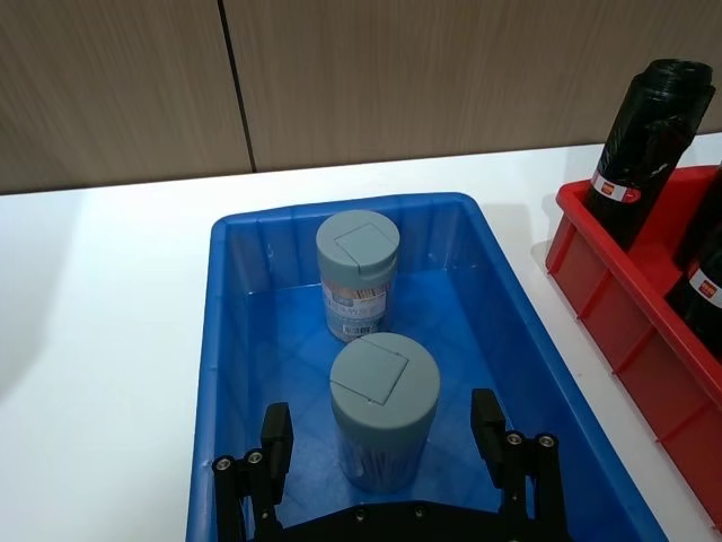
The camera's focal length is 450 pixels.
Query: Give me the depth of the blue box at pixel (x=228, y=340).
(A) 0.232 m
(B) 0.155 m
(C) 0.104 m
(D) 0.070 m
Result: (A) 0.232 m
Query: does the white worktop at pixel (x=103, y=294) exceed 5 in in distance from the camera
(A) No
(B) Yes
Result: (B) Yes
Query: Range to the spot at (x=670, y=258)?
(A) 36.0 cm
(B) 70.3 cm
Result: (A) 36.0 cm
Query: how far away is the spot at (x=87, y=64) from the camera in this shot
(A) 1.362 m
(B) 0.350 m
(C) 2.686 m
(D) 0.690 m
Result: (B) 0.350 m
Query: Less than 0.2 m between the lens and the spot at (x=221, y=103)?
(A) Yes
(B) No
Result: (B) No
